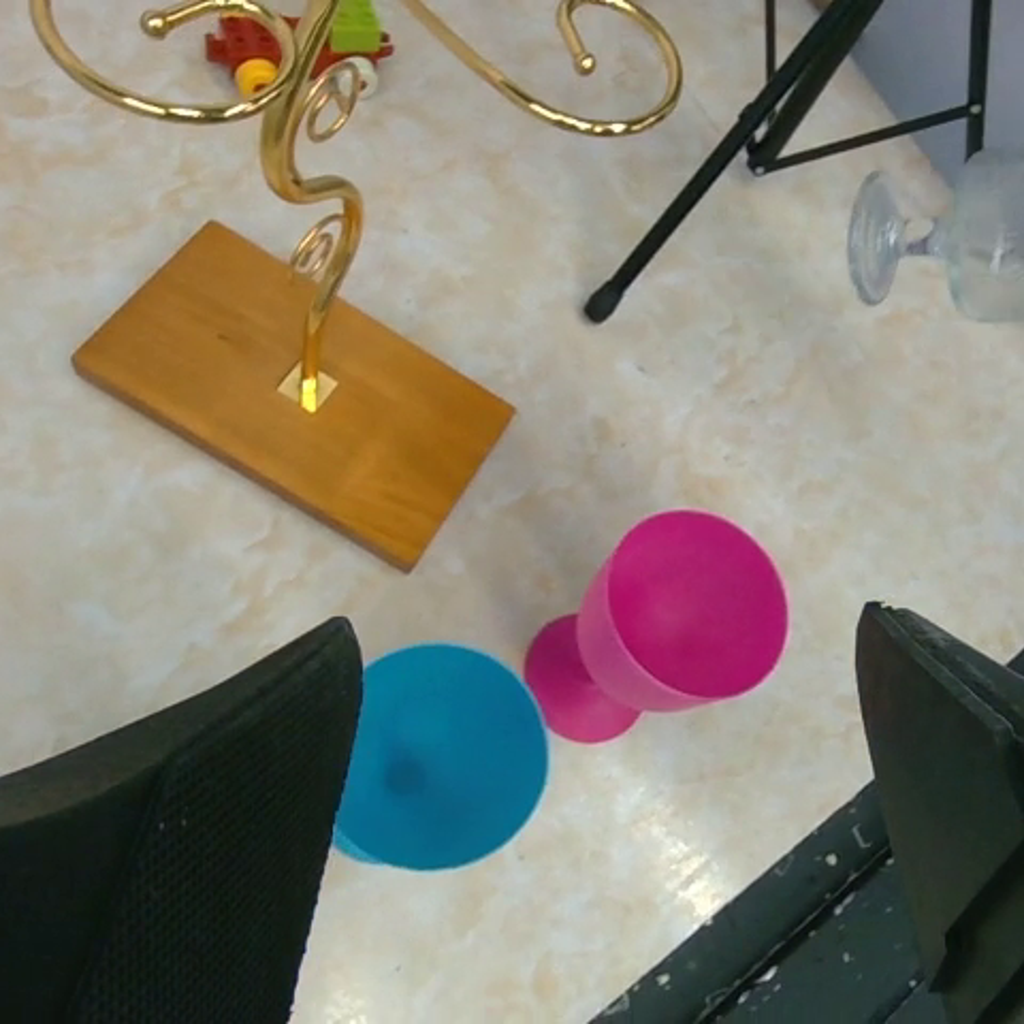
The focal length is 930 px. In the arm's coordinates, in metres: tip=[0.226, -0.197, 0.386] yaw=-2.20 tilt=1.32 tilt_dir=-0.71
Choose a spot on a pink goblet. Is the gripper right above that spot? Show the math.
Pink goblet: at (679, 609)
Spot straight below the gripper: (436, 803)
Offset right in the picture ≈ 0.101 m
Offset up in the picture ≈ 0.090 m
Picture right, in the arm's axes = (cos(yaw), sin(yaw)) = (cos(-2.20), sin(-2.20)) = (-0.589, -0.808)
Picture up, in the arm's axes = (-sin(yaw), cos(yaw)) = (0.808, -0.589)
Move = offset right × picture right + offset up × picture up = 0.101 × (-0.589, -0.808) + 0.090 × (0.808, -0.589) = (0.013, -0.135) m
Goal = tip + move = (0.226, -0.197) + (0.013, -0.135) = (0.239, -0.332) m
Length of the move = √(0.013² + (-0.135)²) = 0.136 m
Lined up (within 0.02 m)? 0.136 ≥ 0.02, so no
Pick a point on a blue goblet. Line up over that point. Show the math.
Blue goblet: at (438, 752)
Spot straight below the gripper: (436, 803)
Offset right in the picture ≈ -0.001 m
Offset up in the picture ≈ 0.019 m
Picture right, in the arm's axes = (cos(yaw), sin(yaw)) = (cos(-2.20), sin(-2.20)) = (-0.589, -0.808)
Picture up, in the arm's axes = (-sin(yaw), cos(yaw)) = (0.808, -0.589)
Move = offset right × picture right + offset up × picture up = -0.001 × (-0.589, -0.808) + 0.019 × (0.808, -0.589) = (0.016, -0.010) m
Goal = tip + move = (0.226, -0.197) + (0.016, -0.010) = (0.242, -0.207) m
Length of the move = √(0.016² + (-0.010)²) = 0.019 m
Lined up before moving (within 0.02 m)? 0.019 < 0.02, so yes
